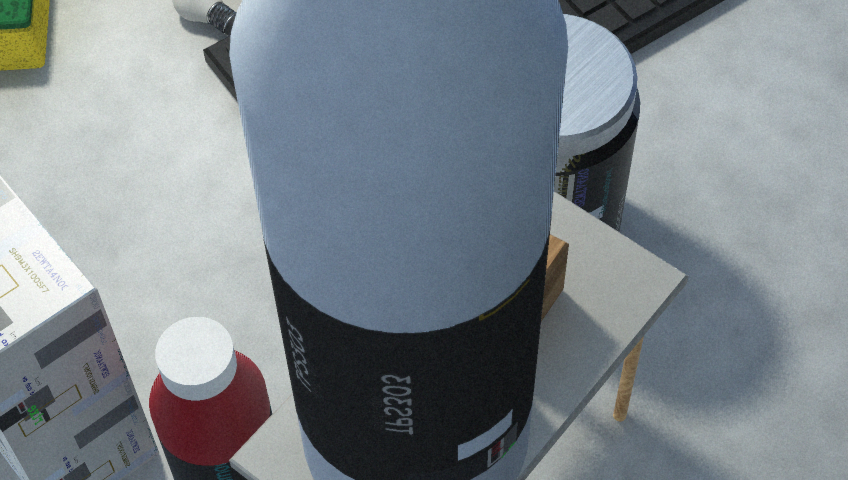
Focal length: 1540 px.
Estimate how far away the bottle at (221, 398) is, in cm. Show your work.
Physical size ~ 4.8 cm
Opposite edges: (149, 398), (268, 398)
Size in pixels = 268 - 149 = 119 px
Depth = focal length * physical size / size in pixels = 1540 * 4.8 / 119 = 62.1 cm
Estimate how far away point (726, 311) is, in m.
0.752
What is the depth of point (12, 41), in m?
0.818
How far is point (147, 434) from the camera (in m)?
0.695
